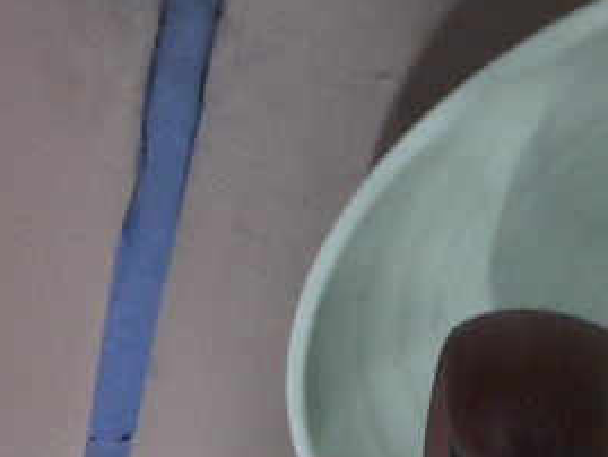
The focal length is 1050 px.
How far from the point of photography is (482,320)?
16.2 cm

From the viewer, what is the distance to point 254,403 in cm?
23.2

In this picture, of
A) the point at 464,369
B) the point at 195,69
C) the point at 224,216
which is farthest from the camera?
the point at 224,216

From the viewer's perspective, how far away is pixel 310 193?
0.19m

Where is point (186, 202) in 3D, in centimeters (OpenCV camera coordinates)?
(-2.1, -0.5, 19.6)

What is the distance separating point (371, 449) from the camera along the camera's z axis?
0.20 metres

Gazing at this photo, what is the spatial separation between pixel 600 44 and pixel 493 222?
1.75 inches

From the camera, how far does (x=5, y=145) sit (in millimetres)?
196

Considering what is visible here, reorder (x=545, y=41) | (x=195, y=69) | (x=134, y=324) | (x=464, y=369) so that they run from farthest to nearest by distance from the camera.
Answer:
(x=134, y=324) > (x=195, y=69) > (x=464, y=369) > (x=545, y=41)

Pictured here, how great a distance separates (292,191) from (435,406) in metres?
0.05

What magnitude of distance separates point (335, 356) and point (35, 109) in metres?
0.07

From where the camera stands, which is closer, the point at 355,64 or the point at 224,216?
the point at 355,64

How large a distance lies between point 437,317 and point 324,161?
1.44 inches

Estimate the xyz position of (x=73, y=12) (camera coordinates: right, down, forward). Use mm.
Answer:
(-37, -35, 174)

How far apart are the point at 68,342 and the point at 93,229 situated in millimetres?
34

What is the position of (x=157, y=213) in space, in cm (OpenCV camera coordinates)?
(-2.7, -0.3, 20.0)

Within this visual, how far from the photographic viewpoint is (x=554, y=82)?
0.15 m

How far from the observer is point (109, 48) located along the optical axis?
0.580 feet

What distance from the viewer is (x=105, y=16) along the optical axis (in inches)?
6.79

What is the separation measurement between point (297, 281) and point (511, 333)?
58 mm

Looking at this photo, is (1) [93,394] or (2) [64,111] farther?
(1) [93,394]

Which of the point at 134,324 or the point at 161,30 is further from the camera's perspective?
the point at 134,324

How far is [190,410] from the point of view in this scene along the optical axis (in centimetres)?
23.7
